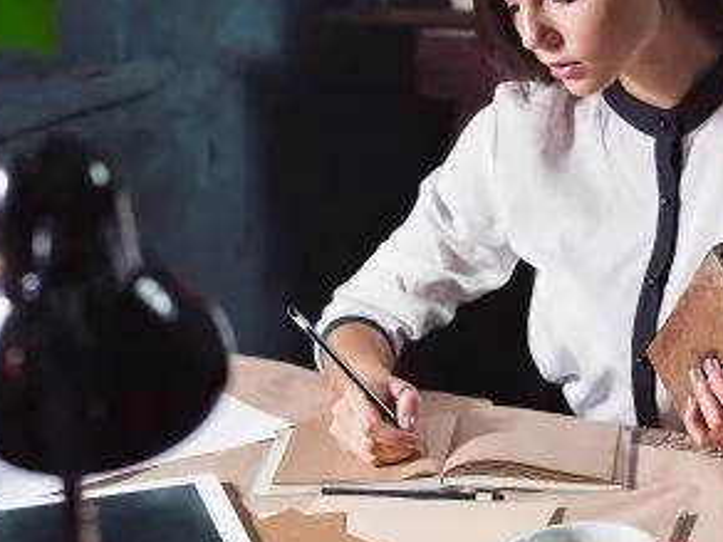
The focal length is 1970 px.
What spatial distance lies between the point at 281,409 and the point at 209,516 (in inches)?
9.9

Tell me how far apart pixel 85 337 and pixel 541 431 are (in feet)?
2.57

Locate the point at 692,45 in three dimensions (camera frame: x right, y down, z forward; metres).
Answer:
(0.31, -0.21, 1.85)

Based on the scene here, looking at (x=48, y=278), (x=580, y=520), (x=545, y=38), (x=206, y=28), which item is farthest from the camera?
(x=206, y=28)

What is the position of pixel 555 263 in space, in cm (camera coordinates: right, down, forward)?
(19, -1, 195)

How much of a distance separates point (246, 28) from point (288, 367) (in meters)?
1.42

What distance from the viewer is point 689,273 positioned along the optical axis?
186 cm

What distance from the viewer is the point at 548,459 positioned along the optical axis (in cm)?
146

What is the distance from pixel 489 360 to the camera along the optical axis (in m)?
3.11

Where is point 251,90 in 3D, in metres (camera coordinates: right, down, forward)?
(-0.18, -0.29, 3.13)

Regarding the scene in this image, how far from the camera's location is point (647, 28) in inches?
69.7

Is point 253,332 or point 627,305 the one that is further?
point 253,332

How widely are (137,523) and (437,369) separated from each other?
177 cm

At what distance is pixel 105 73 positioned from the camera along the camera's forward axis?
290cm

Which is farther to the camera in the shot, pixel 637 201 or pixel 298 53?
pixel 298 53

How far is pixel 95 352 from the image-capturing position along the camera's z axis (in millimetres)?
779

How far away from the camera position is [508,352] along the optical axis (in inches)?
122

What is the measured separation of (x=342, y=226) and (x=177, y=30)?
1.63ft

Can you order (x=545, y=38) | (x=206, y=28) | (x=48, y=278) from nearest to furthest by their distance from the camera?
(x=48, y=278)
(x=545, y=38)
(x=206, y=28)

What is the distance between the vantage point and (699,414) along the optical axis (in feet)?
4.87

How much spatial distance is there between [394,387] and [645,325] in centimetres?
35

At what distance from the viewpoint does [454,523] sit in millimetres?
1386

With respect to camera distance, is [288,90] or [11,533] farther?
[288,90]
